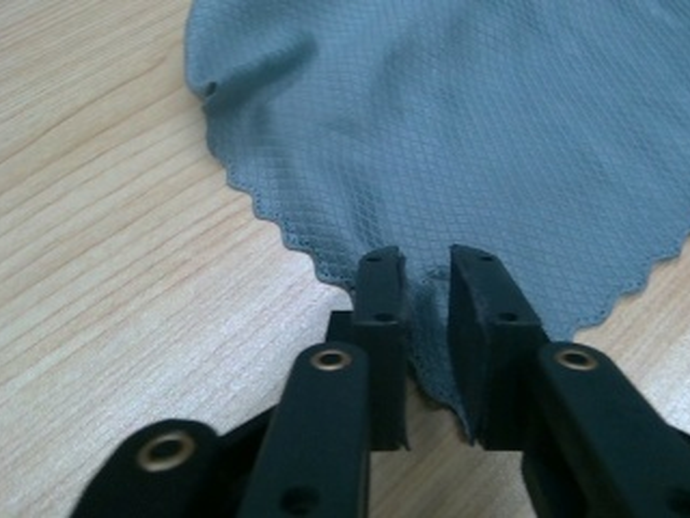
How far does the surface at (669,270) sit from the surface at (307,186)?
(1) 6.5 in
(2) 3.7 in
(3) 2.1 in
2
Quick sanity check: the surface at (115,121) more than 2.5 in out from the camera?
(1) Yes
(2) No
1
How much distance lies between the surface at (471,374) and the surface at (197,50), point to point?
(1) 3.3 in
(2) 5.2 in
2
